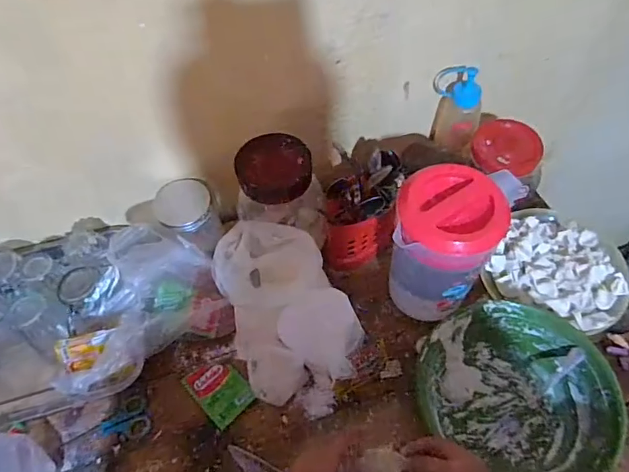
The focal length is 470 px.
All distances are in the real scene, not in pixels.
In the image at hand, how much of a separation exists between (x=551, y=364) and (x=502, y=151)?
324 millimetres

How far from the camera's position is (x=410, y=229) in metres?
0.535

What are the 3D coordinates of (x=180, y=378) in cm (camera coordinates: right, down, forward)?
(-19.2, 20.4, 67.5)

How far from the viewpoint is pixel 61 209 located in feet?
2.467

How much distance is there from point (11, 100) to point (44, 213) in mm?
217

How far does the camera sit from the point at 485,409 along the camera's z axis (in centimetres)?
62.1

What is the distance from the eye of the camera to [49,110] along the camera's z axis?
60.7 centimetres

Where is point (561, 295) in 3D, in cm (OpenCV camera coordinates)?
(36.1, 8.7, 67.1)

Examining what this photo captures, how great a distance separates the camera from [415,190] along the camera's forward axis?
1.752 ft

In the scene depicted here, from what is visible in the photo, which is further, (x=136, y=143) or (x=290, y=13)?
(x=136, y=143)

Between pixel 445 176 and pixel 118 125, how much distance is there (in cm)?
44.5

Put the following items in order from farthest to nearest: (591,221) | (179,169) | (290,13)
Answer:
1. (591,221)
2. (179,169)
3. (290,13)

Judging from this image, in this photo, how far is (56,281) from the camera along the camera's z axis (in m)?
0.684

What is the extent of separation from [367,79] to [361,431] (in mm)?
503

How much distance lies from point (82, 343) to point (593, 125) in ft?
4.859

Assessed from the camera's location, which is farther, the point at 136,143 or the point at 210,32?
the point at 136,143

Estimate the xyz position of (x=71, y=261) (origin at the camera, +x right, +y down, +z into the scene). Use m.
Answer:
(-0.356, 0.038, 0.700)

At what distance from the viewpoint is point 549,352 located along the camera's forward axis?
638 mm

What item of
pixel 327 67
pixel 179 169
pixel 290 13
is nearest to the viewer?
pixel 290 13

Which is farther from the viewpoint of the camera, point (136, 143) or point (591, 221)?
point (591, 221)

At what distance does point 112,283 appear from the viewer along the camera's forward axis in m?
0.667

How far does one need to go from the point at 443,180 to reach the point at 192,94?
36.1cm

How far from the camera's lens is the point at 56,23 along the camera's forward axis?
1.722 ft
